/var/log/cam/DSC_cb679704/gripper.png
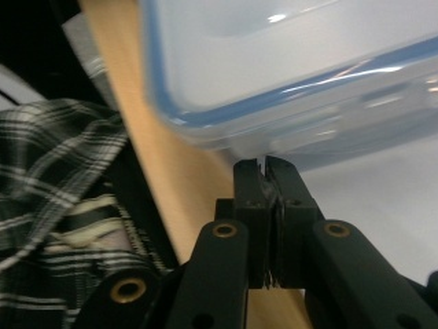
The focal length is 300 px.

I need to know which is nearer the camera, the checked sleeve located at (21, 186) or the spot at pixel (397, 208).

The spot at pixel (397, 208)

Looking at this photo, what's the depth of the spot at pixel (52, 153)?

21.9 centimetres

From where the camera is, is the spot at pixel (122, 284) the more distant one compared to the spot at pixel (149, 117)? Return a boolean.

False

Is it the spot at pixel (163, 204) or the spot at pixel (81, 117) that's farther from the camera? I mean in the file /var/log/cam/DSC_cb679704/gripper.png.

The spot at pixel (81, 117)

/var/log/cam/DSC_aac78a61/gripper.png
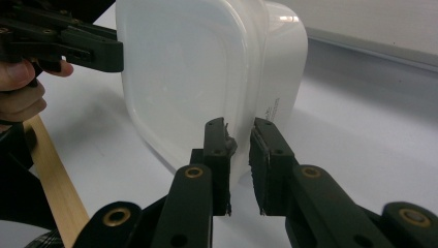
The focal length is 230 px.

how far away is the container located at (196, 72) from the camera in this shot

12.8 centimetres

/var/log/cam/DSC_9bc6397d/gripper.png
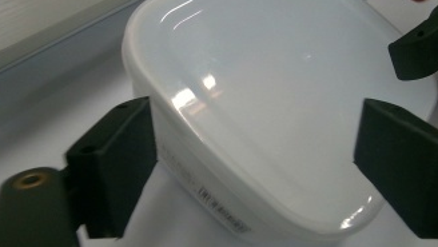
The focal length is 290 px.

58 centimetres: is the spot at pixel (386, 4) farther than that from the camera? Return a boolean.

False

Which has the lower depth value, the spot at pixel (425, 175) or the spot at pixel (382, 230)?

The spot at pixel (425, 175)

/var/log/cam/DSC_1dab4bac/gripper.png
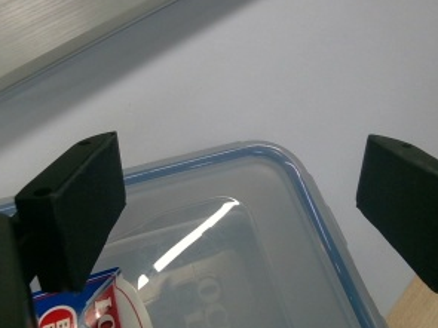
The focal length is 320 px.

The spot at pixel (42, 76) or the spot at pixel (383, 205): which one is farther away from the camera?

The spot at pixel (42, 76)

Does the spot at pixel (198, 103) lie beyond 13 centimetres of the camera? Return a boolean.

True

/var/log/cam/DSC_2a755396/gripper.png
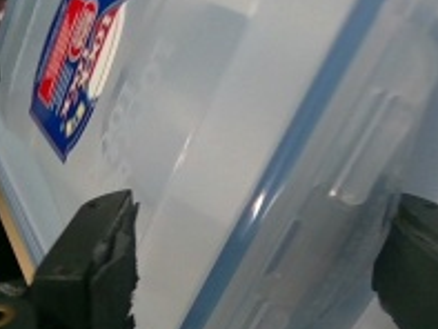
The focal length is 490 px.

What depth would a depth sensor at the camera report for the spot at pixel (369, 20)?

7.0 centimetres

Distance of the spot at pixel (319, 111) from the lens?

7.3 centimetres

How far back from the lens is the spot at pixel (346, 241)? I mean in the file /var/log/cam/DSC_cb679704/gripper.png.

6.6 centimetres

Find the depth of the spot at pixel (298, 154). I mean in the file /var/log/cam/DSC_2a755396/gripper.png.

7.3 centimetres

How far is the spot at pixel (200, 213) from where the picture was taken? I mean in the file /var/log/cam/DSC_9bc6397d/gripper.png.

14.4 centimetres

